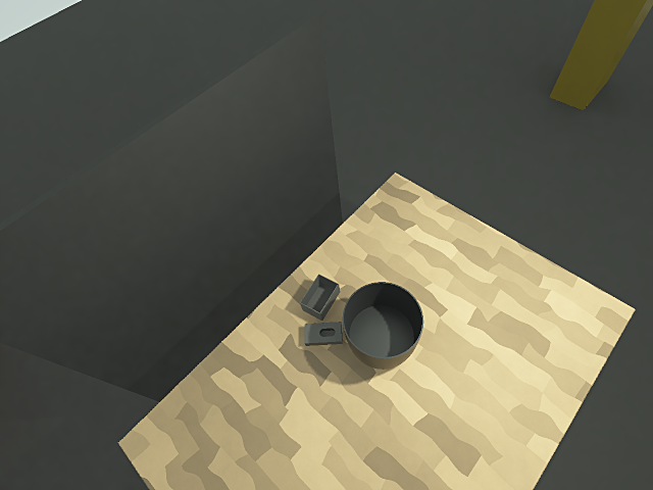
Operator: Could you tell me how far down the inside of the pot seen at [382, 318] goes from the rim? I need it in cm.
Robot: 12.9 cm.
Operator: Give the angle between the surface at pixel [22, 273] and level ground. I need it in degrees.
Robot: 90°.
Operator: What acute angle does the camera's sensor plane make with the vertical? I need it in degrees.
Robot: 58°.
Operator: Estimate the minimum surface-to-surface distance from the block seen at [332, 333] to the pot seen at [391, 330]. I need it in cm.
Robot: 1.4 cm.
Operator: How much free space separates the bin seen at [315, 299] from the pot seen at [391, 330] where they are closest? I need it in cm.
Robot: 6.7 cm.
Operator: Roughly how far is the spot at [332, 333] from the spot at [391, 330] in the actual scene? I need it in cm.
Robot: 16.2 cm.
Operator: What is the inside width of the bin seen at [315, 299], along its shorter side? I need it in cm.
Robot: 6.3 cm.
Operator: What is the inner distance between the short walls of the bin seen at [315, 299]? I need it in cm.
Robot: 9.7 cm.
